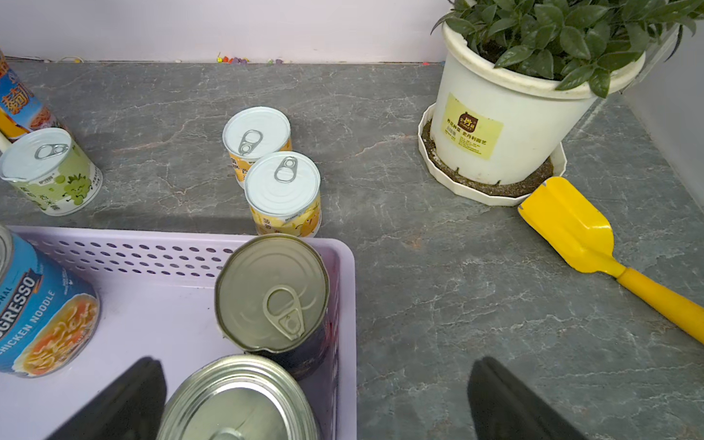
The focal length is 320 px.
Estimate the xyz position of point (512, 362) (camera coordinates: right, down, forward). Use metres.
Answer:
(0.132, 0.111, 0.304)

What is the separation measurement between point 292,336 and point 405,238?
19.3 cm

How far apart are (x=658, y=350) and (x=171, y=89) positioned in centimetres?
63.2

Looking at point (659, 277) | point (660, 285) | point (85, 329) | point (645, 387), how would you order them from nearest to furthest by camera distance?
point (85, 329)
point (645, 387)
point (660, 285)
point (659, 277)

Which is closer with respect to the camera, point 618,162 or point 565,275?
point 565,275

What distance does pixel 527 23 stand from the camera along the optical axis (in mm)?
263

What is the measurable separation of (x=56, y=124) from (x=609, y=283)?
64.4 cm

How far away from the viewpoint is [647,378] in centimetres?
30.7

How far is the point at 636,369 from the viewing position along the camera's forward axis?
31.0 centimetres

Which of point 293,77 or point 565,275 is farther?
point 293,77

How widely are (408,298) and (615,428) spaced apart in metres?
0.170

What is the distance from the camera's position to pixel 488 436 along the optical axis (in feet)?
0.312

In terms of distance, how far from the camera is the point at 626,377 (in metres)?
0.306

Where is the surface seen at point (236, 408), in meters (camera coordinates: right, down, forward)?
(-0.062, 0.092, 0.173)

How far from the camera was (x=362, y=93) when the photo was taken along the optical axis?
1.567ft

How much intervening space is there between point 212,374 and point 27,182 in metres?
0.306

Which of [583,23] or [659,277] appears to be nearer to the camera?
[583,23]

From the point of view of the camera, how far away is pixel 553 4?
0.255 m

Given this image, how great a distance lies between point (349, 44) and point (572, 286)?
1.351 ft

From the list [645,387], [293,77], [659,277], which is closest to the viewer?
[645,387]

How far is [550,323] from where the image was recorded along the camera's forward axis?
0.324 meters

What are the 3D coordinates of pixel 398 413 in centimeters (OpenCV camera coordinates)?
(3.4, 14.2, 27.7)

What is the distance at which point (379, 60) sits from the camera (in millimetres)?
520
